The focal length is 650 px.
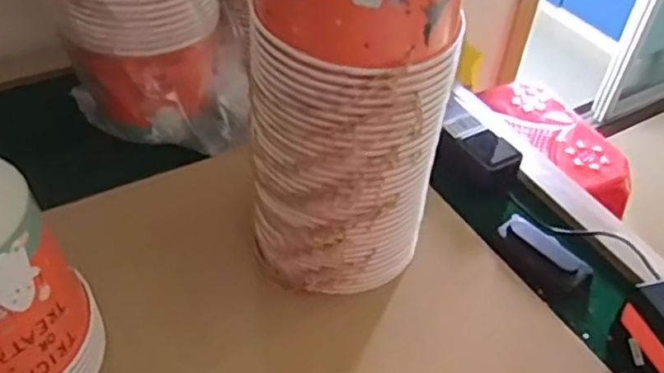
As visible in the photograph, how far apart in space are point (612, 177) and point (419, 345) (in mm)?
602

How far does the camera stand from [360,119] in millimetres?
482

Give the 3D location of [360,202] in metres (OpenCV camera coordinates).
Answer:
(0.024, 0.014, 0.535)

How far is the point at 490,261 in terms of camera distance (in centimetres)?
66.2

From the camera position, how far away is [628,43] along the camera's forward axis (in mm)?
2081

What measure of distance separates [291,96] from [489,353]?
0.290 meters

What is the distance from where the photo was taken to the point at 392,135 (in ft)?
1.628

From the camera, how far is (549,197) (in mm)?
743

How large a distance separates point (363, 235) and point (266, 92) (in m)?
0.146

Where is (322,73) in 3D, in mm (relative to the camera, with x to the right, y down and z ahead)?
(-6, -77, 463)

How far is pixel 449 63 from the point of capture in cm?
50.3

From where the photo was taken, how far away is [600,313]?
2.072 feet

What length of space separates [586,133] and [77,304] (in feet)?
2.858

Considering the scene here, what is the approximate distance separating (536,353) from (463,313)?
7.4 centimetres

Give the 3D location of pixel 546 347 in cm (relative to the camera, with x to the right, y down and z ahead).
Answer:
(19.6, 14.7, 58.4)

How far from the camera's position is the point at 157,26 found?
649mm

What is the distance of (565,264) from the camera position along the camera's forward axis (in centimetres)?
64.6

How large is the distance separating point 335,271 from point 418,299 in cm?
8.5
